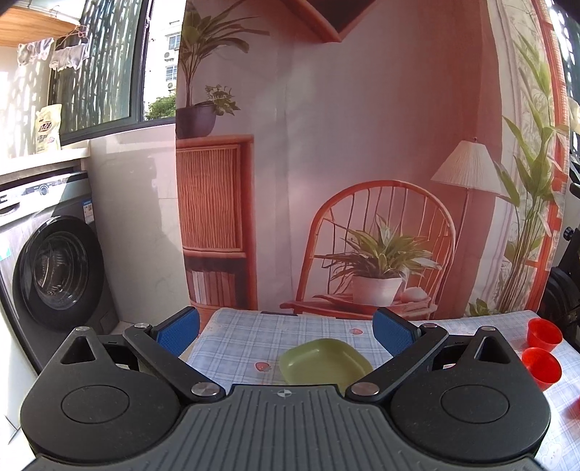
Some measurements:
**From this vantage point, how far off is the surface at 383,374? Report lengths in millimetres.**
It's about 65 mm away.

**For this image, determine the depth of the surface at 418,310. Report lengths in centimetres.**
Approximately 72.5 cm.

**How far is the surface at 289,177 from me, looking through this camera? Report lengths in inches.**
It's about 24.6 in away.

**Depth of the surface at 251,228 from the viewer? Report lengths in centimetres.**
Close to 67.5 cm.

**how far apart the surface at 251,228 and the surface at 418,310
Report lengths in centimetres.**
approx 54.1 cm

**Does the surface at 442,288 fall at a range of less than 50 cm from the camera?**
no

